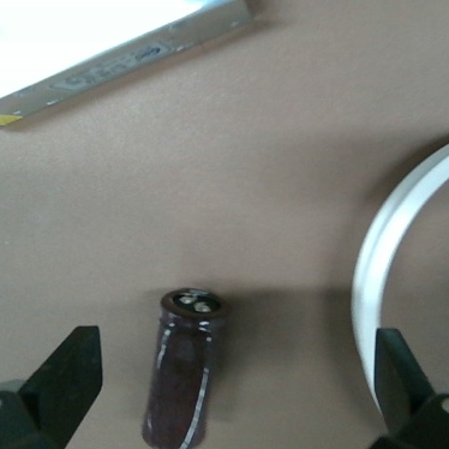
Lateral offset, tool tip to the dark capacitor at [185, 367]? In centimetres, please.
left by 2.3
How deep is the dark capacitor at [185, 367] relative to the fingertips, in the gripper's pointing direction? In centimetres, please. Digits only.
2.7
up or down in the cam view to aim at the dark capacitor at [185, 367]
down
